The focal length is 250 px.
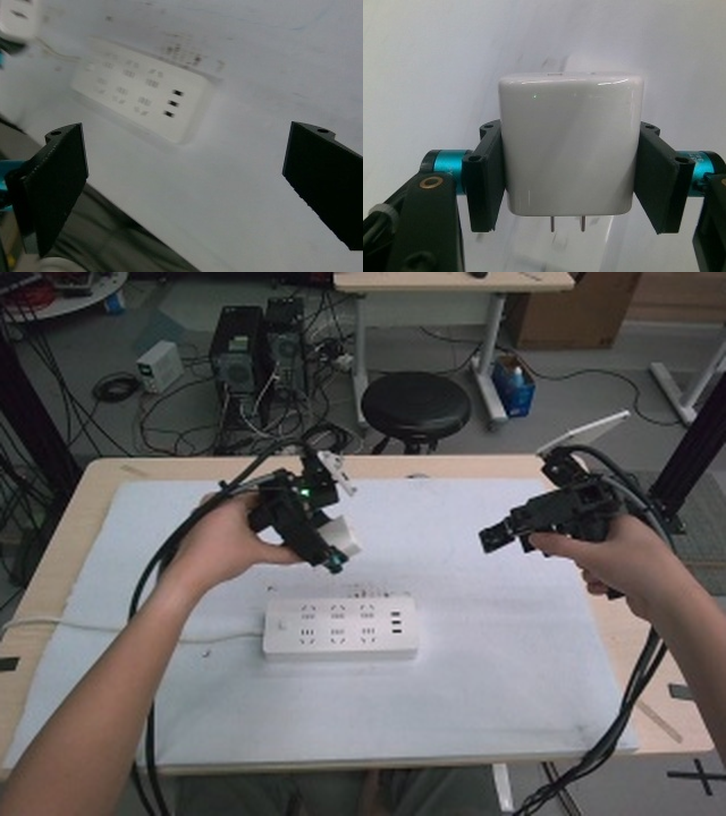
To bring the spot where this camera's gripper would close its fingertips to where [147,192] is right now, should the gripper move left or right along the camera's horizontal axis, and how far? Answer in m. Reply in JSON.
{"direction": "left", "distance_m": 0.047}

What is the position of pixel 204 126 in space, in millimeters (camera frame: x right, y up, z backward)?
(29, 12, -317)

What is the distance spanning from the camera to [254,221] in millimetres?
287

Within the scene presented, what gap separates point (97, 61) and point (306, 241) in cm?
34.9

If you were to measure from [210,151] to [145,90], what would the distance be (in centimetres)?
11.5

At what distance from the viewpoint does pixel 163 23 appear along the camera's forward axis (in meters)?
0.348

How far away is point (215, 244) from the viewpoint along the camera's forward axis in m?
0.304

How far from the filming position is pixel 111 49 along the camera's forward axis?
1.142ft

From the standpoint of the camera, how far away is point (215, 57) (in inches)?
12.40

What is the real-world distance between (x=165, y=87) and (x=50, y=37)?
296mm

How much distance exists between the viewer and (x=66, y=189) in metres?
0.080

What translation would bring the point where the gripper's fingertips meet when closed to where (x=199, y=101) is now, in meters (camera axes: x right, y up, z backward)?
(0.021, 0.047, -0.180)

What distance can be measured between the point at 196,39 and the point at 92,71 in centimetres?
16.0

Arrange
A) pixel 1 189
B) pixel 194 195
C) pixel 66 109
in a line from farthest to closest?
pixel 66 109, pixel 194 195, pixel 1 189

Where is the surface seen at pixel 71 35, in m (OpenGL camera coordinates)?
(-0.196, 0.180, -0.424)

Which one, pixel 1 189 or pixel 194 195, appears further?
pixel 194 195

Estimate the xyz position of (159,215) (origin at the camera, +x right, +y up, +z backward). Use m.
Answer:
(-0.031, -0.108, -0.336)

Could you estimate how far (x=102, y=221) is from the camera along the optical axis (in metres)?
0.515

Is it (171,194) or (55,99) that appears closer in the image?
(171,194)

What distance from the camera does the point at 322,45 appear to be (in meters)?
0.268

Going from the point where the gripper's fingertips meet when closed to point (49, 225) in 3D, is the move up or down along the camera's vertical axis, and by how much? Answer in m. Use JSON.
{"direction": "down", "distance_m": 0.020}

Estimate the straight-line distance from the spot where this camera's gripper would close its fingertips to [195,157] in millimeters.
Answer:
209

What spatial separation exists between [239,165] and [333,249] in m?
0.121

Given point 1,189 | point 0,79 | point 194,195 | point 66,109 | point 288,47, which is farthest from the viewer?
point 0,79

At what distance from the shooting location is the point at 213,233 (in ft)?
1.001

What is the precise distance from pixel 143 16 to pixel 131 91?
122 mm

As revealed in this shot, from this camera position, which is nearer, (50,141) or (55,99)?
(50,141)
